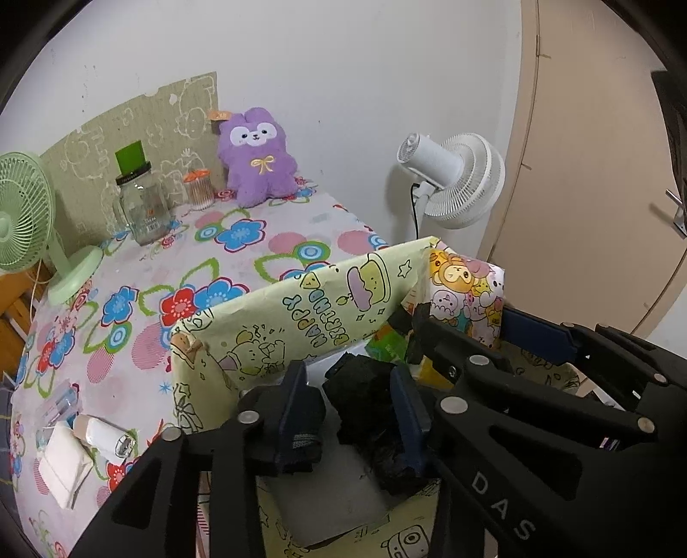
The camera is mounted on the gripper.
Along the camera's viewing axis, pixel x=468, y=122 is 69.4cm out.
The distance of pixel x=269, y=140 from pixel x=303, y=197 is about 13.4cm.
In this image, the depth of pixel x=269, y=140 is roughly 41.3cm.
